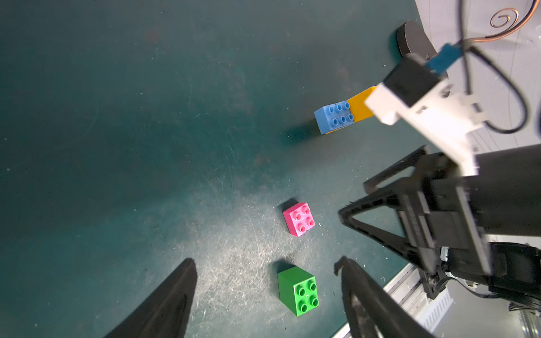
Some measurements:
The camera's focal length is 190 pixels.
(1) If the gripper must move toward the blue brick near (333,115), should it shift left or right in the camera image?
Solution: right
(2) If the items were listed from top to bottom as they appear in the image, would the blue brick near (333,115) come before the green brick near (297,286)?
Solution: yes
